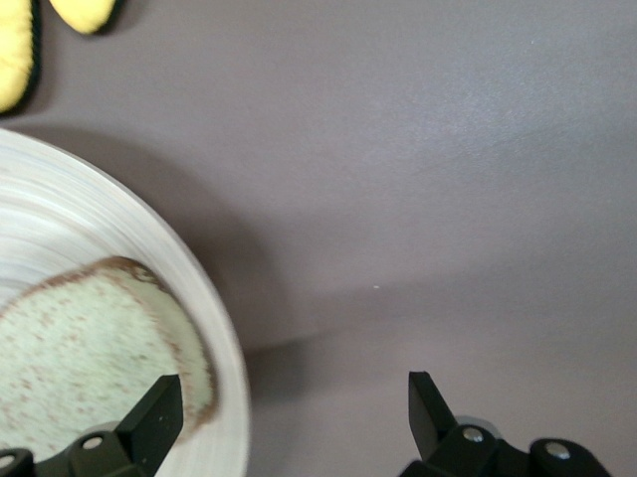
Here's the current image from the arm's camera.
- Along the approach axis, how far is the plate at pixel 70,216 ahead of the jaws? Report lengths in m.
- ~0.036 m
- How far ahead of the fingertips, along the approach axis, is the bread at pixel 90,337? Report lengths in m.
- ~0.026 m
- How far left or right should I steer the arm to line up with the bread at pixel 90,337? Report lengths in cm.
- left by 10.3 cm
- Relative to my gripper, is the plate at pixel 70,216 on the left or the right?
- left
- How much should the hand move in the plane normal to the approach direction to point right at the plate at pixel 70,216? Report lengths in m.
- left by 0.114 m, up by 0.068 m
